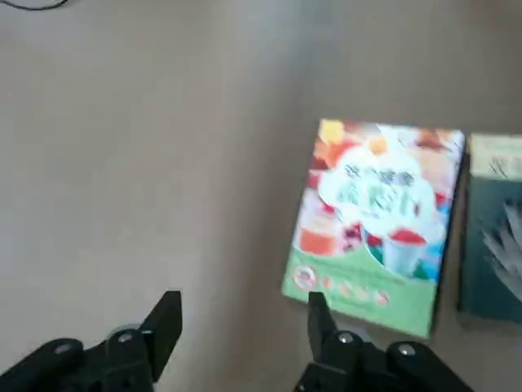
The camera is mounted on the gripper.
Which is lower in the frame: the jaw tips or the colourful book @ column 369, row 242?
the jaw tips

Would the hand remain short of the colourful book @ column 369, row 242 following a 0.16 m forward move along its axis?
yes

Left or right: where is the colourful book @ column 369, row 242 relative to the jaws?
right

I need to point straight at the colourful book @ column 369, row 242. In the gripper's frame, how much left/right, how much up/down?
0.134 m to the right, 0.030 m down

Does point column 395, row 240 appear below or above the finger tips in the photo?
above

